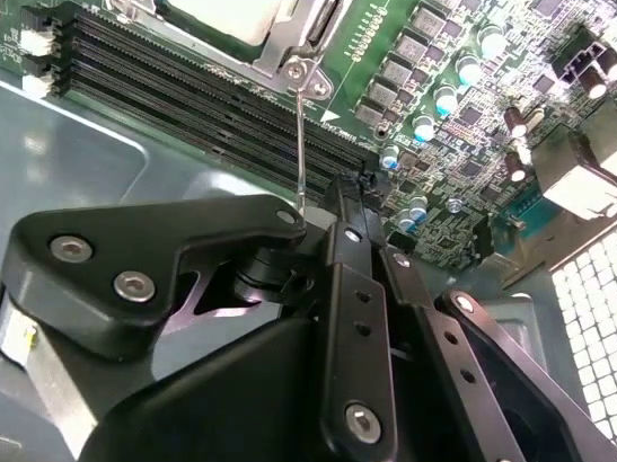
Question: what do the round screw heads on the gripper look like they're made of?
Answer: they look like they're made of shiny metal.

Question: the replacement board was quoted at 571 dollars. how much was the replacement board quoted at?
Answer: 571 dollars

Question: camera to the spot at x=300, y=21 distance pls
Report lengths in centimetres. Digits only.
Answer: 16.0

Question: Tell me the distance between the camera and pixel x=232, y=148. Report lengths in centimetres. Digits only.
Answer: 21.0

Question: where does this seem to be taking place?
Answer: inside an open computer case

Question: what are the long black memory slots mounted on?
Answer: the long black memory slots are on the green circuit board.

